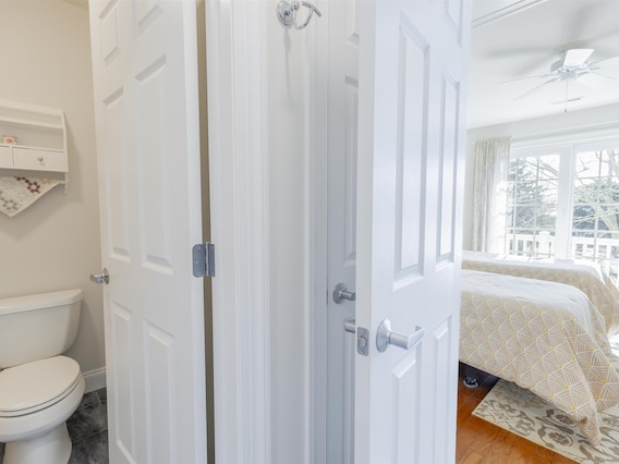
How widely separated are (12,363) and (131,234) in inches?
45.4

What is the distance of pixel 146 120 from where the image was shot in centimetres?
98

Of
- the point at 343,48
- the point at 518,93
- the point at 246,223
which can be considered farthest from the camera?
the point at 518,93

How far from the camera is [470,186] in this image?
5.23 metres

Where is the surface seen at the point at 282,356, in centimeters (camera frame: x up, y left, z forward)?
(-34, 7, 88)

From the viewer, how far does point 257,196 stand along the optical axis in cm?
78

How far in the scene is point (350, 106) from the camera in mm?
1009

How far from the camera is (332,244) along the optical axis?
102 centimetres

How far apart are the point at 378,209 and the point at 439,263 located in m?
0.45

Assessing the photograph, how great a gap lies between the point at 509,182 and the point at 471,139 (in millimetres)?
863

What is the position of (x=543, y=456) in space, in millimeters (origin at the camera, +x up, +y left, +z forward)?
(-1087, -1126, 1594)

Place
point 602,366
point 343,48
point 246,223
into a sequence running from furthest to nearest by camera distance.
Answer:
point 602,366 > point 343,48 > point 246,223

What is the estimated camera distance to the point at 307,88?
880 mm

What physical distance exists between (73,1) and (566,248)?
5.73 m

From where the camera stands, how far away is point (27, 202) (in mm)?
1675

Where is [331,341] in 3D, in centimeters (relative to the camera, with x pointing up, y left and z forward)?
(-35, -7, 103)

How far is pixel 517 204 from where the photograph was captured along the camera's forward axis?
16.0 feet

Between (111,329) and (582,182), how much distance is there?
17.9 ft

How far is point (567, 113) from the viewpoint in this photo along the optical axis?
4.33 meters

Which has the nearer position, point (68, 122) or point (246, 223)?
point (246, 223)

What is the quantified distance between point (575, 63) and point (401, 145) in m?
3.15

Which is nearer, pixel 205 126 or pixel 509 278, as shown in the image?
pixel 205 126

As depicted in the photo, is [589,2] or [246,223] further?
[589,2]
